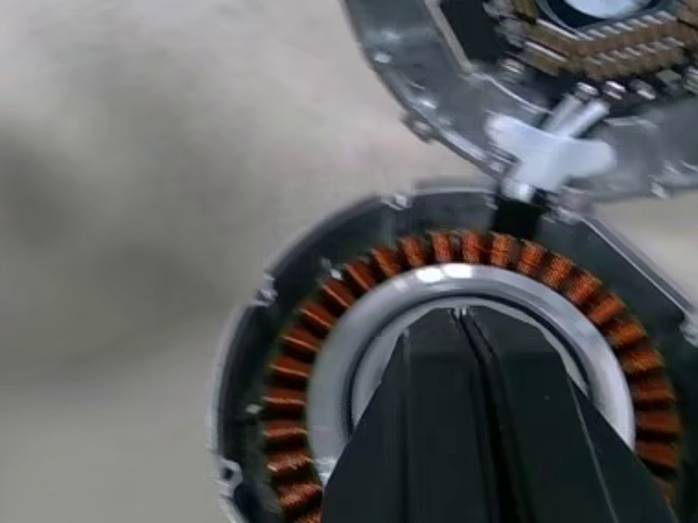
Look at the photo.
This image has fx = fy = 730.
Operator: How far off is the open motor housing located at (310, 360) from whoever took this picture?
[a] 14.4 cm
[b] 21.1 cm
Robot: a
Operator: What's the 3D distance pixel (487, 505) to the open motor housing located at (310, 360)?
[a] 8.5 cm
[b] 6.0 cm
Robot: a
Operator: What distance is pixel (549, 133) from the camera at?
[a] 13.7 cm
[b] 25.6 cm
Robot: a
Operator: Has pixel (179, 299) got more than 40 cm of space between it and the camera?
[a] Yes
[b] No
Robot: b
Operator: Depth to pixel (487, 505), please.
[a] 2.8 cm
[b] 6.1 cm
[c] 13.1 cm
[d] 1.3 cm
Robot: b
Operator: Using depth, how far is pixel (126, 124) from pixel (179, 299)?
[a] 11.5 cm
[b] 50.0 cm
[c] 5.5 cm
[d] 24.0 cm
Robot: c
